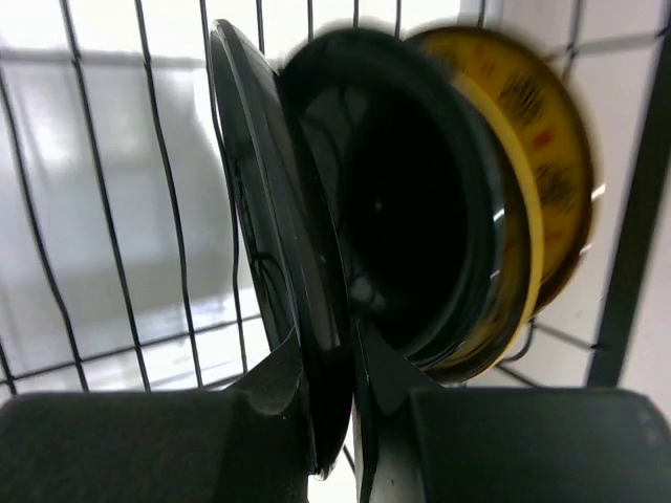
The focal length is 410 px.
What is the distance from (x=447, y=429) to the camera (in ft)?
0.11

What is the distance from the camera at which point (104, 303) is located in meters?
0.21

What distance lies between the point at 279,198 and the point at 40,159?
0.471 ft

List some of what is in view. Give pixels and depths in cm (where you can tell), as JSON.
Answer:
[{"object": "glossy black plate", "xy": [266, 199]}, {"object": "brown-gold plate", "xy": [550, 136], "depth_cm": 16.7}]

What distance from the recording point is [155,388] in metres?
0.23

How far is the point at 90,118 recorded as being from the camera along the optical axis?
7.17 inches

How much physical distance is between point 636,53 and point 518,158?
197mm

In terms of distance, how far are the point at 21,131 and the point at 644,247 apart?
0.869 feet

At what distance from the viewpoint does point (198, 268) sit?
0.23 m

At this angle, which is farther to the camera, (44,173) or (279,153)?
(44,173)

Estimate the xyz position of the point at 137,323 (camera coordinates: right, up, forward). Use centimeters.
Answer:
(-10.9, -3.5, 21.7)

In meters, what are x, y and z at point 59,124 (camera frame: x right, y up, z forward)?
(-0.123, 0.058, 0.177)

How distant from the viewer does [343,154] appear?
0.19 meters

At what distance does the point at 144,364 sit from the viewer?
22.4cm

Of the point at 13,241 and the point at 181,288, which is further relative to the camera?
the point at 181,288

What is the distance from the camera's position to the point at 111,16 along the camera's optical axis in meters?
0.18

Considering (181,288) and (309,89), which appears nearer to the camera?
(309,89)

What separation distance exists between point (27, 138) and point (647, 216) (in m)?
0.26
